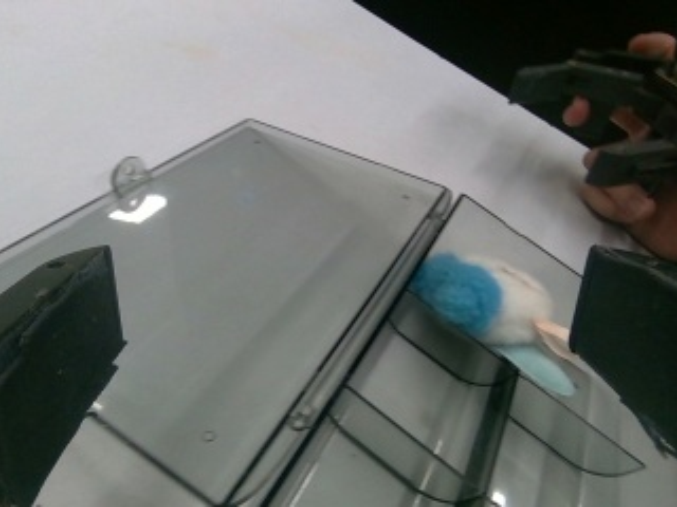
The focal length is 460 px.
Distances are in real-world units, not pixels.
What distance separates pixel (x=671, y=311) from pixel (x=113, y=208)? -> 19.7 cm
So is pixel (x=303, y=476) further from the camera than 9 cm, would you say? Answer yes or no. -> yes
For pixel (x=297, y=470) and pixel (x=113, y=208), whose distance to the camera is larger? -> pixel (x=113, y=208)
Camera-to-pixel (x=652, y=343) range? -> 7.7 cm
